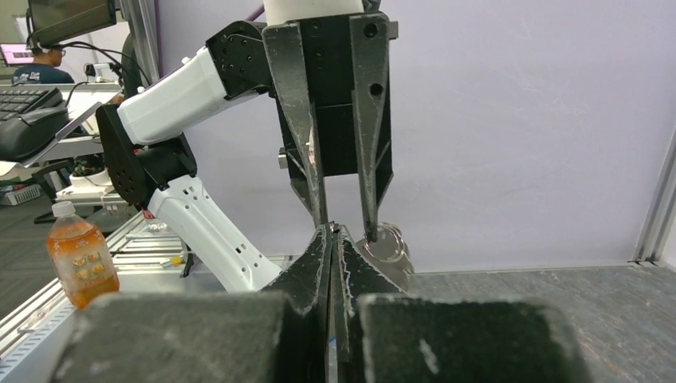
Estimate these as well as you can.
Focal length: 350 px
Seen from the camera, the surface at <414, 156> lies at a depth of 70.3 cm.
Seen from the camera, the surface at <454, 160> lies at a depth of 70.3 cm.
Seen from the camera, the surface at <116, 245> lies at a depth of 87.7 cm.
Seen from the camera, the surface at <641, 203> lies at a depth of 72.7 cm.
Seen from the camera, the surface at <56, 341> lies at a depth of 57.9 cm.
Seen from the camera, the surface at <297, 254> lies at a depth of 79.9 cm.
